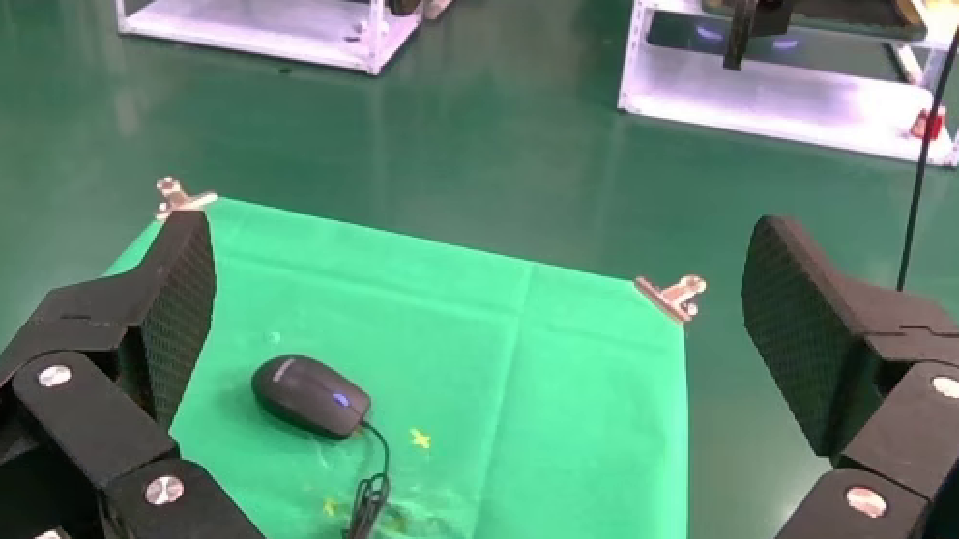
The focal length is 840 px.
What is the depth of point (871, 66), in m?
2.950
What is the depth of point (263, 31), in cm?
296.3
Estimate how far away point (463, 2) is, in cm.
334.8
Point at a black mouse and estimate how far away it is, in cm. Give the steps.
Location: (302, 391)
Endpoints: (257, 369), (361, 421)
Span in the image = sqrt((361 - 257)^2 + (421 - 369)^2) = 116 px
True span ≈ 9.9 cm
Depth = focal length * true span / span in the image = 840 * 9.9 / 116 = 71.7 cm
